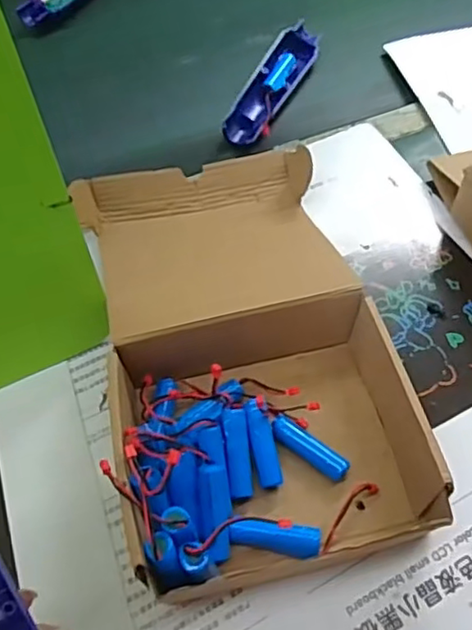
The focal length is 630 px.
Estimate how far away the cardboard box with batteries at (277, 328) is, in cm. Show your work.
Edges: (219, 162), (300, 573)
True size ≈ 27.3 cm
Size in pixels = √((300 − 219)² + (573 − 162)²) = 419 px
Distance from the camera = focal length × true size ÷ size in pixels = 630 × 27.3 ÷ 419 = 41.0 cm
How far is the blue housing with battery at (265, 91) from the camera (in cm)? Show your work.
Edges: (307, 30), (231, 144)
True size ≈ 12.8 cm
Size in pixels = √((307 − 231)² + (144 − 30)²) = 137 px
Distance from the camera = focal length × true size ÷ size in pixels = 630 × 12.8 ÷ 137 = 58.9 cm
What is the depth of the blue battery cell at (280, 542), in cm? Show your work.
Edges: (228, 531), (321, 545)
True size ≈ 5.3 cm
Size in pixels = √((321 − 228)² + (545 − 531)²) = 94 px
Distance from the camera = focal length × true size ÷ size in pixels = 630 × 5.3 ÷ 94 = 35.5 cm
